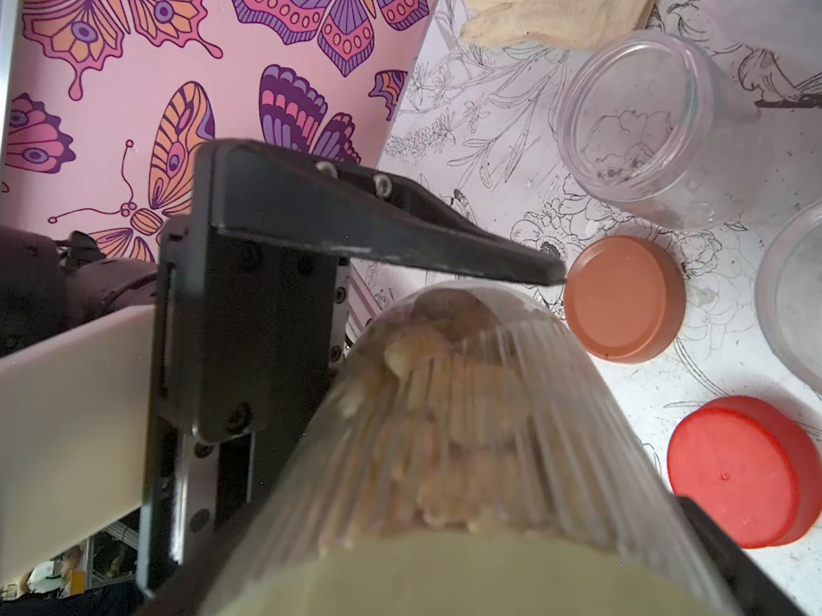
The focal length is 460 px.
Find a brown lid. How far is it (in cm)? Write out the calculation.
Position in the image: (625, 297)
Edge pixels: (564, 299), (684, 299)
Span in pixels = 684 - 564 = 120 px
True span ≈ 8.2 cm
Distance = focal length · true span / span in pixels = 460 · 8.2 / 120 = 31.4 cm
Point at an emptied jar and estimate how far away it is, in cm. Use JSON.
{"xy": [657, 146], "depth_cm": 22.2}
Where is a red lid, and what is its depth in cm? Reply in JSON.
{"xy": [744, 459], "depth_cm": 23.8}
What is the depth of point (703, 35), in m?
0.312
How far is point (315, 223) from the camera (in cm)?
10.1
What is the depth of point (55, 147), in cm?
51.2
